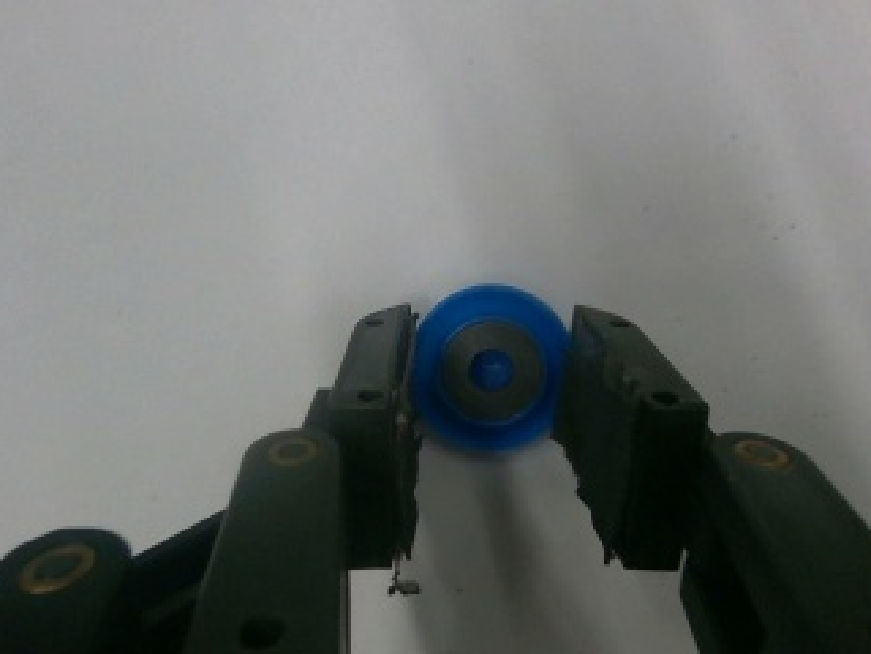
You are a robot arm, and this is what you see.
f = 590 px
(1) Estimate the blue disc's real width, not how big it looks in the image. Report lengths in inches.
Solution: 0.9
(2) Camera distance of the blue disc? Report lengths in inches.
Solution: 3.3
